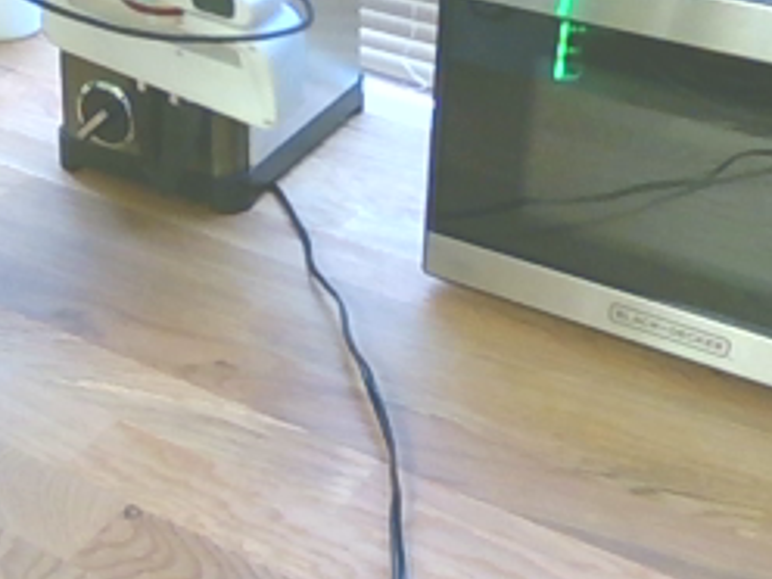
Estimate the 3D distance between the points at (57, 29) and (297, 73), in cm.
18.7
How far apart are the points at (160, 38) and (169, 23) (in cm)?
1.4
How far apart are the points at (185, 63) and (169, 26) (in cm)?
2.6
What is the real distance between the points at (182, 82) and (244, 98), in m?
0.050
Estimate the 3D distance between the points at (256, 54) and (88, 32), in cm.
14.6
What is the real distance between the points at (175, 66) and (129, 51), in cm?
3.9
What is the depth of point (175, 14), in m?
0.777
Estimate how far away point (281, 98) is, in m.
0.772
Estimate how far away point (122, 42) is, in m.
0.825
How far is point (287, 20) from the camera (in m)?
0.768
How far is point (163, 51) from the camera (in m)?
0.809
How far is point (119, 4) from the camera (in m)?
0.812
